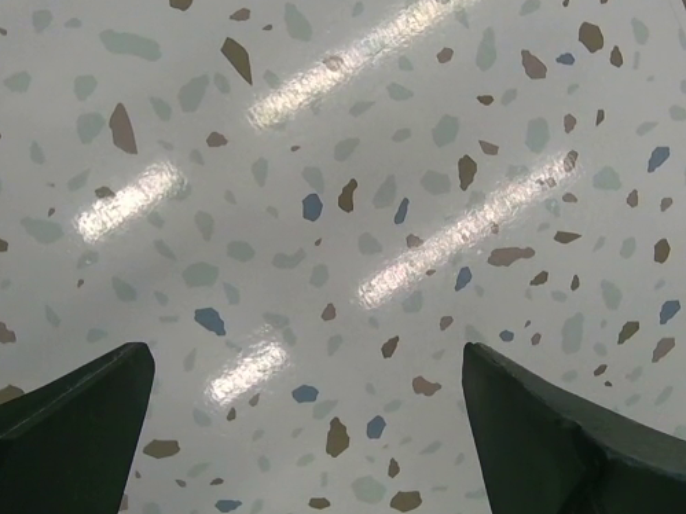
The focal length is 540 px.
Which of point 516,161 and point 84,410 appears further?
point 516,161

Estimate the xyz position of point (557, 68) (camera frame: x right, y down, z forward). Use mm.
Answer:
(130, -114, 325)

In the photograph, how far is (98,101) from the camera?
0.941ft

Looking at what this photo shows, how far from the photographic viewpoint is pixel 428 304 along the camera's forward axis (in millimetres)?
334

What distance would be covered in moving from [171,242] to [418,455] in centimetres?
20.7

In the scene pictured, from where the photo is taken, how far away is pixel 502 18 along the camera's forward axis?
1.036 ft

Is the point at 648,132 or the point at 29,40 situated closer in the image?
the point at 29,40

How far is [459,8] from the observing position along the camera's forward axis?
311mm

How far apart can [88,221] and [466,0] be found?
24.9 centimetres

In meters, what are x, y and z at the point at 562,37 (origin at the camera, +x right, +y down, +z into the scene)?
(0.132, -0.132, 0.323)

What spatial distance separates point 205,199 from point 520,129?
0.632 ft

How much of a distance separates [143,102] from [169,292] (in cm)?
10.6

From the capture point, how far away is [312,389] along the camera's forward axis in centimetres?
33.0

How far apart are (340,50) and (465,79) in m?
0.076

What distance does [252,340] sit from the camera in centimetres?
32.0

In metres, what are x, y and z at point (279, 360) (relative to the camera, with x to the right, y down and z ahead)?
(-0.038, 0.063, 0.324)

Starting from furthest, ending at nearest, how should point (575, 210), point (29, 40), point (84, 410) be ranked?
1. point (575, 210)
2. point (29, 40)
3. point (84, 410)

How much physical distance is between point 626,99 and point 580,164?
0.160 feet

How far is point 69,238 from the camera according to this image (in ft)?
0.965

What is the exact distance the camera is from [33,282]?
294 mm

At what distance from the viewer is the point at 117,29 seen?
28.3 centimetres

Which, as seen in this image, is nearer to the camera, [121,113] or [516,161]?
[121,113]

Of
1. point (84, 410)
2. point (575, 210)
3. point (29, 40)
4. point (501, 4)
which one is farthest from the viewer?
point (575, 210)
